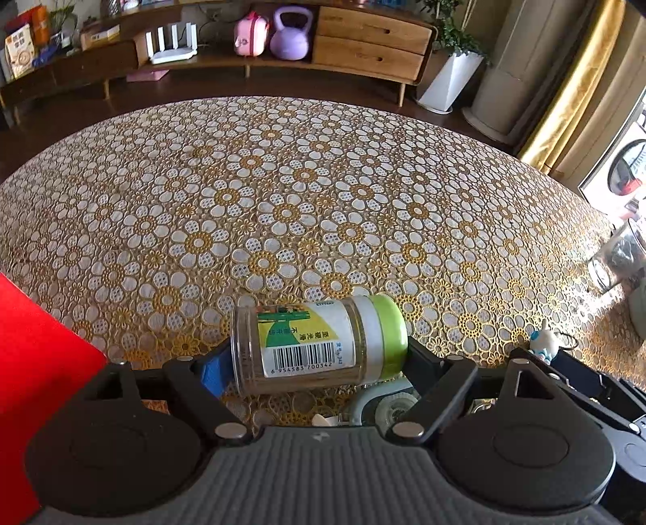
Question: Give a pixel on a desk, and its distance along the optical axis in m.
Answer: (283, 194), 0.229 metres

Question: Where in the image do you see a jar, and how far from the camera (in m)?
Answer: (319, 341), 0.124 metres

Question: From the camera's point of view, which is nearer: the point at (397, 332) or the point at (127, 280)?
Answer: The point at (397, 332).

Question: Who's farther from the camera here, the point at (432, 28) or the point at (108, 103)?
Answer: The point at (108, 103).

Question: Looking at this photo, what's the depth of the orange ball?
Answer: No orange ball in this image.

